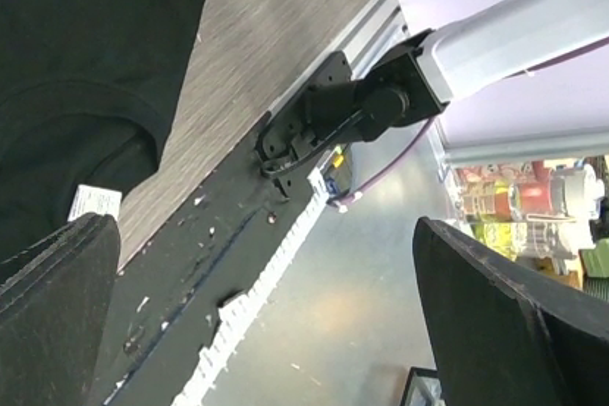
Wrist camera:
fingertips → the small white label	252 mm
